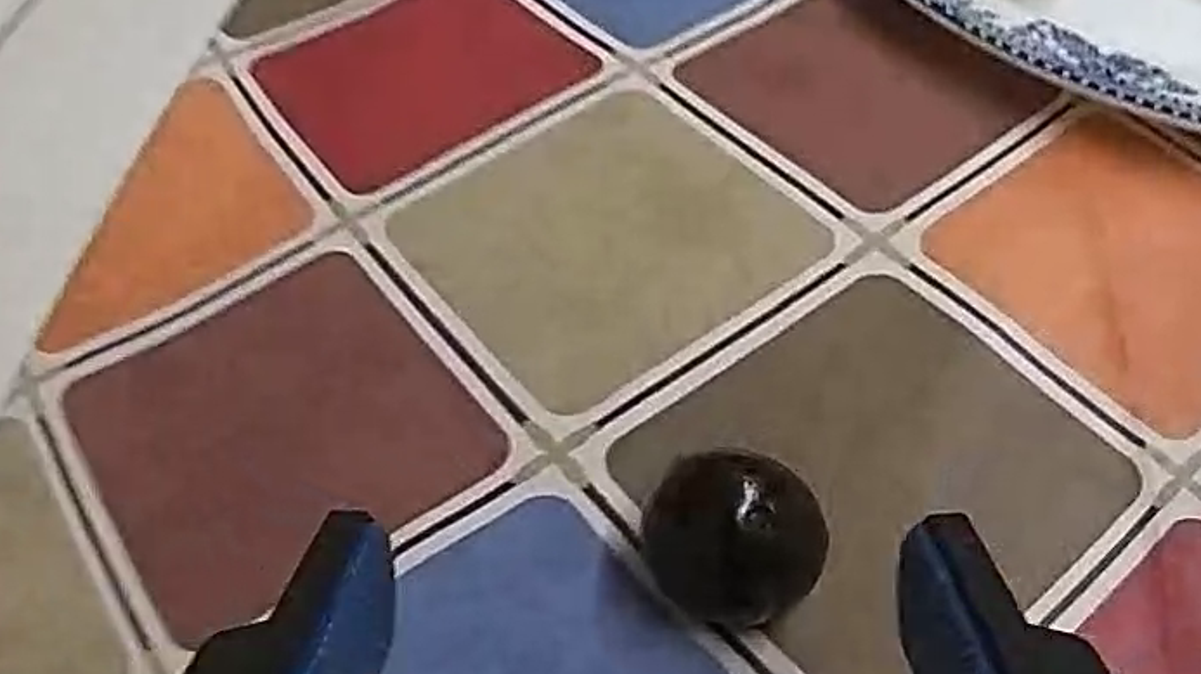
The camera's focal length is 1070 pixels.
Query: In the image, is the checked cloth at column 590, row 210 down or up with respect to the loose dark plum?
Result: Up
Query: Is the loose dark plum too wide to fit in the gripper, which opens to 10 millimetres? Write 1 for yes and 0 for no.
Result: 1
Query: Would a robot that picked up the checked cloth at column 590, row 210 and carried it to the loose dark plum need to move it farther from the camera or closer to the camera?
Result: Closer
